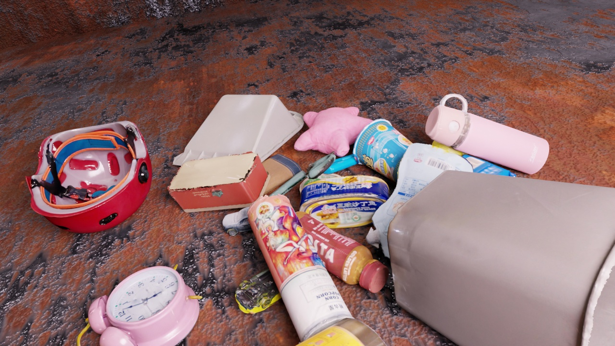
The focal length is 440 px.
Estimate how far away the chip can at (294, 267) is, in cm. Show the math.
Opposite edges: (263, 196), (325, 329)
Real size across the line of sight ≈ 19.4 cm
Size in the image = √((325 − 263)² + (329 − 196)²) = 147 px
Depth = focal length × real size / size in the image = 440 × 19.4 / 147 = 58.1 cm
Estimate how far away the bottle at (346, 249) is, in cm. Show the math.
Opposite edges: (297, 216), (388, 271)
Real size across the line of sight ≈ 15.4 cm
Size in the image = √((388 − 297)² + (271 − 216)²) = 106 px
Depth = focal length × real size / size in the image = 440 × 15.4 / 106 = 63.9 cm
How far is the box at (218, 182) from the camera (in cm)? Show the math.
Opposite edges: (168, 190), (269, 176)
Real size across the line of sight ≈ 18.5 cm
Size in the image = √((269 − 168)² + (190 − 176)²) = 102 px
Depth = focal length × real size / size in the image = 440 × 18.5 / 102 = 79.8 cm
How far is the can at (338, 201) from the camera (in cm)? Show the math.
Opposite edges: (300, 193), (389, 196)
Real size across the line of sight ≈ 14.4 cm
Size in the image = √((389 − 300)² + (196 − 193)²) = 89 px
Depth = focal length × real size / size in the image = 440 × 14.4 / 89 = 71.2 cm
